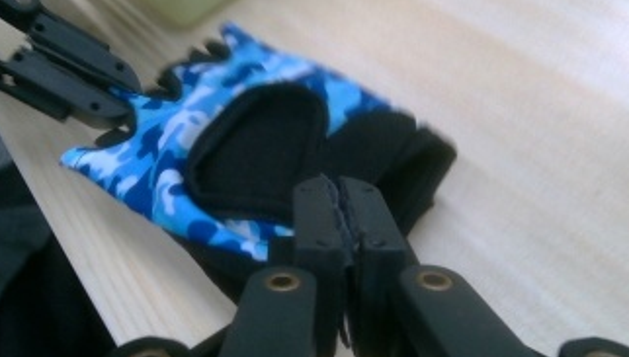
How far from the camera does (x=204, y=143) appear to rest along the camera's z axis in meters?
0.13

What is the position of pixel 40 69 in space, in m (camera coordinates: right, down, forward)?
(-0.097, -0.039, 0.145)

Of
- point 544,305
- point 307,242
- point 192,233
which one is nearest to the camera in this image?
point 307,242

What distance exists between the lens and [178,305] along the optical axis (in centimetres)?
14.6

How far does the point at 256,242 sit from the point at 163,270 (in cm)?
6.8

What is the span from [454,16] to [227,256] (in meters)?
0.16

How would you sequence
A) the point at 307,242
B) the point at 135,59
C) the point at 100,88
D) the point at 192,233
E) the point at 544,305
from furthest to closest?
1. the point at 135,59
2. the point at 100,88
3. the point at 544,305
4. the point at 192,233
5. the point at 307,242

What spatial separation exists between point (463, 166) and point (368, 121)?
0.06m

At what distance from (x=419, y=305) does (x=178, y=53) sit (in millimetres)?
186

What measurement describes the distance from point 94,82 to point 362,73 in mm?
109

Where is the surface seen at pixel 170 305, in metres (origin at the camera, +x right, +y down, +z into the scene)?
(-0.051, 0.045, 0.146)

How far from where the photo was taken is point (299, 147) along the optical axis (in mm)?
124

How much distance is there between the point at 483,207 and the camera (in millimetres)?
150

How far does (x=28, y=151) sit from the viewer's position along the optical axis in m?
0.19

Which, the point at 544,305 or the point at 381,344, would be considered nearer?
the point at 381,344

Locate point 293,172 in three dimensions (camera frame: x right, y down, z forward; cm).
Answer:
(-0.6, -0.2, 11.7)

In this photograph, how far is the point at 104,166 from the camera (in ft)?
0.47

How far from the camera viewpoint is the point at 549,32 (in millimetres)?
185

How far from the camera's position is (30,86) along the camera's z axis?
144mm

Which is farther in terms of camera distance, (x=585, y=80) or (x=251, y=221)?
(x=585, y=80)

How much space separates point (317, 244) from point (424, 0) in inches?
6.62

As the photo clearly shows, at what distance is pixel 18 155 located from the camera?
0.19m

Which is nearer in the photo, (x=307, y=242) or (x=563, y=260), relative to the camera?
(x=307, y=242)
